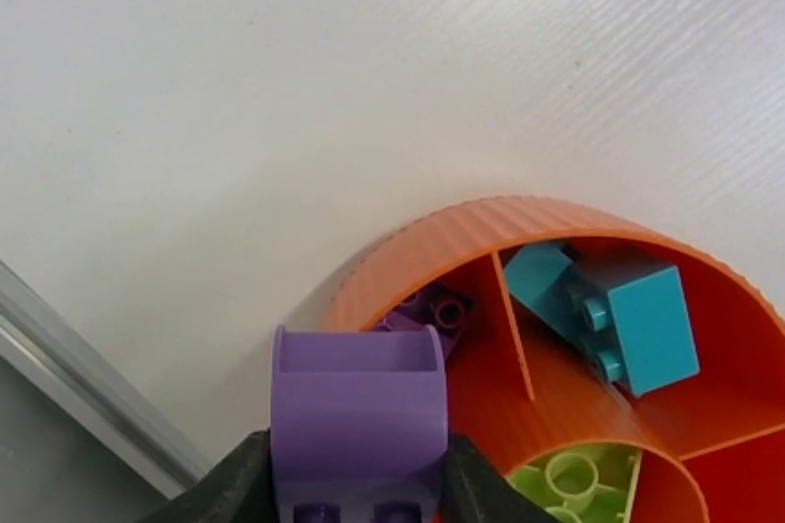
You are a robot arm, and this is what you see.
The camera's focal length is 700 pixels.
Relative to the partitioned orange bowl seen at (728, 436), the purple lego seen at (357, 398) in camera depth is closer.
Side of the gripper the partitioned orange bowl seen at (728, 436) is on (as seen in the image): right
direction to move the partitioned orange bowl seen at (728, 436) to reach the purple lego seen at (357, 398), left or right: left
